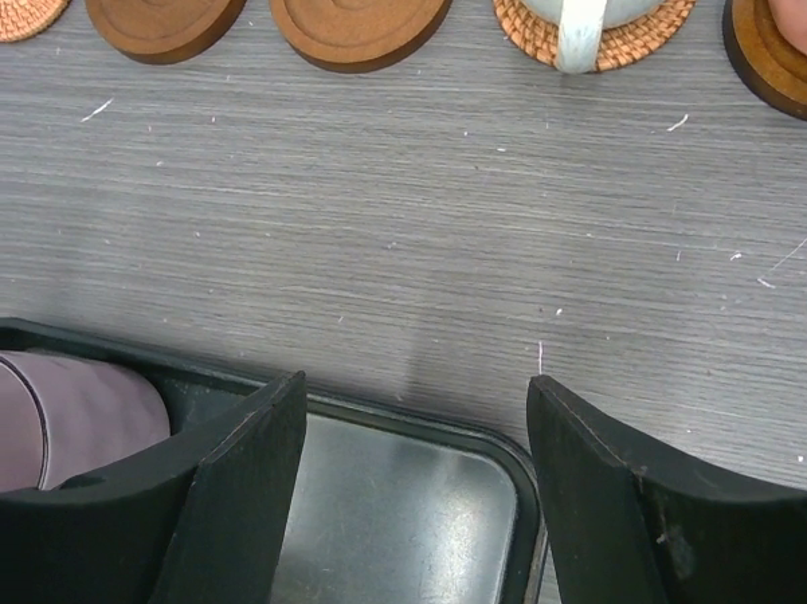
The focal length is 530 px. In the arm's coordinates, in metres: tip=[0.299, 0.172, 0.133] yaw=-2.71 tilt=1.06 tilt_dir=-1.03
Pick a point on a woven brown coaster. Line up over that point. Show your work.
Woven brown coaster: pixel (627, 42)
Spot straight below the gripper: (464, 399)
Error right in the image ~ 0.088 m
Error up in the image ~ 0.177 m
Image right, in the arm's axes = (cos(yaw), sin(yaw)) = (cos(-2.71), sin(-2.71)) = (-0.908, -0.418)
Image up, in the arm's axes = (-sin(yaw), cos(yaw)) = (0.418, -0.908)
Move = error right * image right + error up * image up = 0.088 * (-0.908, -0.418) + 0.177 * (0.418, -0.908) = (-0.006, -0.198) m
New position = tip + move = (0.299, 0.172) + (-0.006, -0.198) = (0.293, -0.026) m
Length of the move = sqrt((-0.006)**2 + (-0.198)**2) = 0.198 m
Lined up before moving (within 0.02 m)? 0.198 >= 0.02, so no
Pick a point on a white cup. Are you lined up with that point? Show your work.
White cup: pixel (578, 58)
Spot straight below the gripper: (464, 399)
Error right in the image ~ 0.057 m
Error up in the image ~ 0.133 m
Image right, in the arm's axes = (cos(yaw), sin(yaw)) = (cos(-2.71), sin(-2.71)) = (-0.908, -0.418)
Image up, in the arm's axes = (-sin(yaw), cos(yaw)) = (0.418, -0.908)
Move = error right * image right + error up * image up = 0.057 * (-0.908, -0.418) + 0.133 * (0.418, -0.908) = (0.004, -0.145) m
New position = tip + move = (0.299, 0.172) + (0.004, -0.145) = (0.303, 0.027) m
Length of the move = sqrt(0.004**2 + (-0.145)**2) = 0.145 m
Lined up (within 0.02 m)? 0.145 >= 0.02, so no
